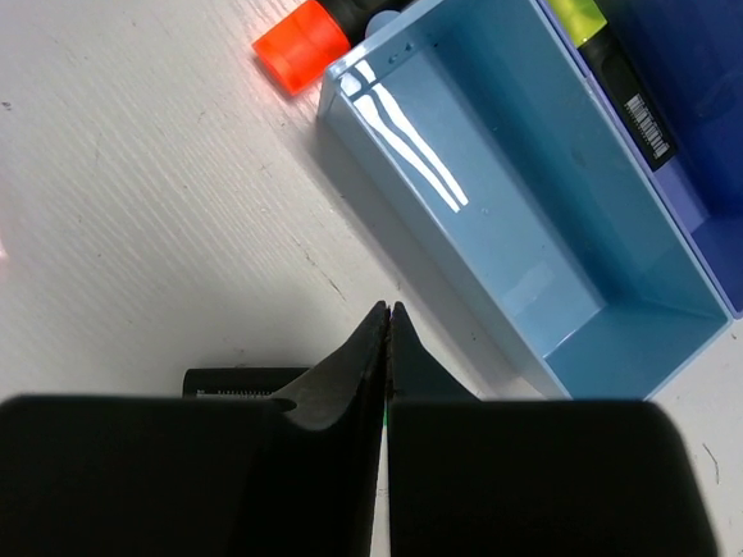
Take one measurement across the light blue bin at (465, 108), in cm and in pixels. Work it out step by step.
Actual size ≈ 16.6 cm
Opposite edges: (402, 13), (671, 375)
Size in the image = √((671 - 402)² + (375 - 13)²) = 451 px
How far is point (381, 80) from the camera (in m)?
0.225
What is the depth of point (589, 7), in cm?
22.9
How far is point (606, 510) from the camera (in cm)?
3.0
